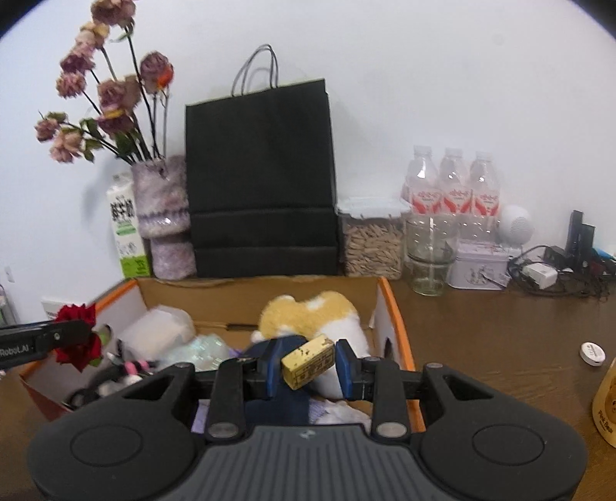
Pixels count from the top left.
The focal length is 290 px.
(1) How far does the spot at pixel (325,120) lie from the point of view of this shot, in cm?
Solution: 37.1
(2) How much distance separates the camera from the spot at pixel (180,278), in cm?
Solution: 53.4
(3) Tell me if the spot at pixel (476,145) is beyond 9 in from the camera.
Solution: yes
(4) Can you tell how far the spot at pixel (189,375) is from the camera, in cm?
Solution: 8.2
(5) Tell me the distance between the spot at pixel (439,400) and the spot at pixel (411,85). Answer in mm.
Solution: 555
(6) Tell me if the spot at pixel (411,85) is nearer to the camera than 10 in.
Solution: no
